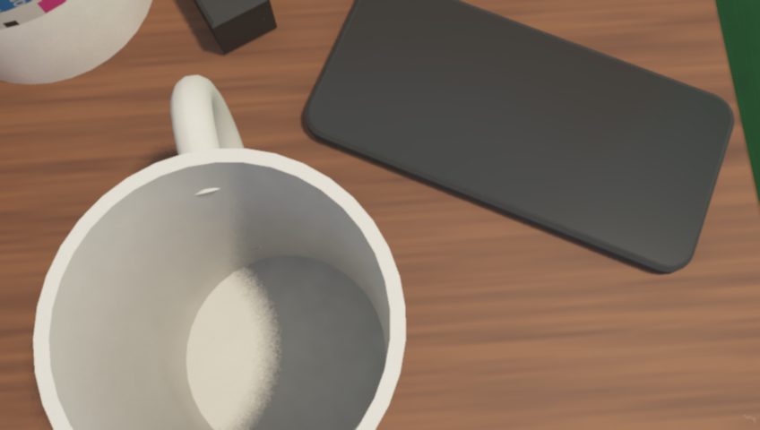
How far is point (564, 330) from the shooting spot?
0.808 ft

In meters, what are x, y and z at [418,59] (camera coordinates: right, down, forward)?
(0.014, -0.057, 0.262)

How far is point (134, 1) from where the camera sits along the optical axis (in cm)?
26.4

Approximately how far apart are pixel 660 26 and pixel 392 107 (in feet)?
0.361

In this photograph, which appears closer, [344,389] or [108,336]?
[108,336]

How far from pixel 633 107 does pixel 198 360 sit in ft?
0.581

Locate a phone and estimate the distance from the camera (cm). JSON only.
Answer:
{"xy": [526, 125], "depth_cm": 25.6}

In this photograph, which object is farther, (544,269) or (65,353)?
(544,269)

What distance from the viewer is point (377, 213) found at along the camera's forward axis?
256 mm

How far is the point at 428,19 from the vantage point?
0.266m

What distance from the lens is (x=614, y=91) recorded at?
259mm

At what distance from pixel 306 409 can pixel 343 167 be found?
0.282ft

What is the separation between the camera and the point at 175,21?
27.5 cm

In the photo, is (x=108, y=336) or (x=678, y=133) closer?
(x=108, y=336)

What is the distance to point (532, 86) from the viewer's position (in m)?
0.260

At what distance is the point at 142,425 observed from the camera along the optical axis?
17.3 centimetres

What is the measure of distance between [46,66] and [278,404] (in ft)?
0.482

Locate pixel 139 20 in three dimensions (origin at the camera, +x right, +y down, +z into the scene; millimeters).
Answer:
(-92, -74, 272)
